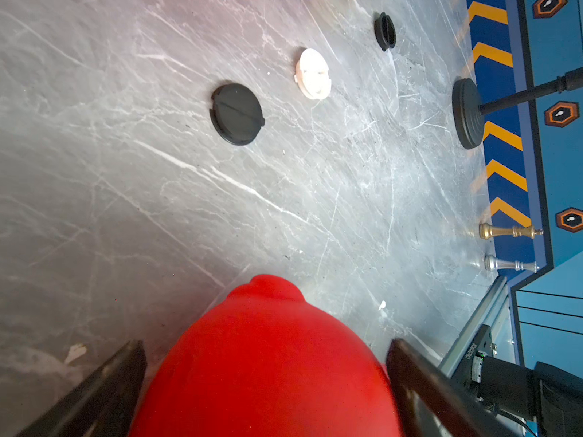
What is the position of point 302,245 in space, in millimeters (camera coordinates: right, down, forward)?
(7, 19, 188)

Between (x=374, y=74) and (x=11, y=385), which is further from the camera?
(x=374, y=74)

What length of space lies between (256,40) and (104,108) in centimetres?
11.0

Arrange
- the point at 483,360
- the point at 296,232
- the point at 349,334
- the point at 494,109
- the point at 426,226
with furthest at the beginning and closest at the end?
1. the point at 494,109
2. the point at 483,360
3. the point at 426,226
4. the point at 296,232
5. the point at 349,334

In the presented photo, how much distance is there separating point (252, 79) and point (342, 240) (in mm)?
141

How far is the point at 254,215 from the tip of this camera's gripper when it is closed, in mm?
83

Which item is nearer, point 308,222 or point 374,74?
point 308,222

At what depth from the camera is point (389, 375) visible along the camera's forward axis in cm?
10.0

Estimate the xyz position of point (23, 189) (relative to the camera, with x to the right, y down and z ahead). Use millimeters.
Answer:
(-105, -11, 85)

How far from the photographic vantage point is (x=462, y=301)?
16.70 inches

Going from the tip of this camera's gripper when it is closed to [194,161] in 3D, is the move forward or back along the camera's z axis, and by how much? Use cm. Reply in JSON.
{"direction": "forward", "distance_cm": 3.7}

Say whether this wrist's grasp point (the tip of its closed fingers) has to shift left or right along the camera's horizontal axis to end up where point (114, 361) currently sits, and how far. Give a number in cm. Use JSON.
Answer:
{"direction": "left", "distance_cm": 4.7}

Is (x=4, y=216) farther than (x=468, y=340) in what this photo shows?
No

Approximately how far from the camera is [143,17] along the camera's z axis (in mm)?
117

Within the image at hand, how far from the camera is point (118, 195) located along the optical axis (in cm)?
10.7

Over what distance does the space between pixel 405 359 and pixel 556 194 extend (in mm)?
691

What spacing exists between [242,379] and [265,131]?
0.140 m

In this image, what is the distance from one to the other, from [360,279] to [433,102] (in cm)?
29.7

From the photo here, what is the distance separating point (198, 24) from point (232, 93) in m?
0.042

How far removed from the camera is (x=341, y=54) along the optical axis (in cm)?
23.2

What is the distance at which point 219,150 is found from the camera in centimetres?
14.3

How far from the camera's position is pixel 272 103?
173 mm

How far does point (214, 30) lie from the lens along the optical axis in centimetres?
14.4

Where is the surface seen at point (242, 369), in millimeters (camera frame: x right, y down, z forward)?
(-14, 41, 70)

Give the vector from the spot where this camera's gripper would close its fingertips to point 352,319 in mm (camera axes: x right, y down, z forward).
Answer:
(63, 35, 131)

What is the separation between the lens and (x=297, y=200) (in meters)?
0.186

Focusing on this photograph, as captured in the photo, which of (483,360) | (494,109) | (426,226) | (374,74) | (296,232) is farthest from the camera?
(494,109)
